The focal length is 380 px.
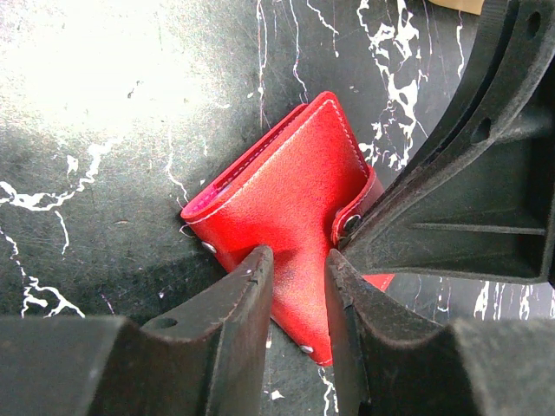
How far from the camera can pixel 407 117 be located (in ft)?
0.698

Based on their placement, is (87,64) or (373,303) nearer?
(373,303)

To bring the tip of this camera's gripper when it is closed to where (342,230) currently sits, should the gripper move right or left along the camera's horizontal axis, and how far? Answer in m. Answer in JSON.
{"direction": "right", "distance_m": 0.021}

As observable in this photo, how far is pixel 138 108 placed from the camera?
0.127m

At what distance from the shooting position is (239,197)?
13.8 centimetres

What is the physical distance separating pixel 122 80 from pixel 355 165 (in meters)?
0.097

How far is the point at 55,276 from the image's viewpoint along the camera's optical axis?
0.119 meters

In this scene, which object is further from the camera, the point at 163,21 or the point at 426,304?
the point at 426,304

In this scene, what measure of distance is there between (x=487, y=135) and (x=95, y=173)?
12.8cm

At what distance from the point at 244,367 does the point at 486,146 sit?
0.101 meters

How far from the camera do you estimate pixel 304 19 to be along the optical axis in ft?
0.533

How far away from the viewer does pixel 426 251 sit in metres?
0.154

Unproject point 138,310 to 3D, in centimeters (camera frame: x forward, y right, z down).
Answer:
(13.6, -4.9, 3.7)

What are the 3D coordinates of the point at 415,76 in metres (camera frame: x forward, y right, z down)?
(0.213, 0.081, -0.076)

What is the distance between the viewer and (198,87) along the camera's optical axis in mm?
139

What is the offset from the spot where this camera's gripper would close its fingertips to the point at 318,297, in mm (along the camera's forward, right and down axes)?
(20, 11, 22)

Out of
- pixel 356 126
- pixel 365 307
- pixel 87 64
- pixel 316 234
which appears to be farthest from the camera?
pixel 356 126

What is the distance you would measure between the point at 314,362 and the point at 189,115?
0.447 ft

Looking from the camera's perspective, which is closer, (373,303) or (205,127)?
(373,303)

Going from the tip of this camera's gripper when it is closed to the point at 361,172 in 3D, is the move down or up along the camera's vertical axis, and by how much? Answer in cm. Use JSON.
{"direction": "up", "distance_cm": 3.5}

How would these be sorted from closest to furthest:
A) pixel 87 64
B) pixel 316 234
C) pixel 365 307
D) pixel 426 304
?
pixel 365 307 < pixel 87 64 < pixel 316 234 < pixel 426 304

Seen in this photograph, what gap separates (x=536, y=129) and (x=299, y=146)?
0.267 ft

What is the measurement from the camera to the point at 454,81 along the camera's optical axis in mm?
238

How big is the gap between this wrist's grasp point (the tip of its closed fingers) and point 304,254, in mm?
13

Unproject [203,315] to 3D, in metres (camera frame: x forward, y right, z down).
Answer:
(0.082, -0.016, 0.023)

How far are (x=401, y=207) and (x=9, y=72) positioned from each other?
13.2 cm

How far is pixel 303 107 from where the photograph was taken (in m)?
0.160
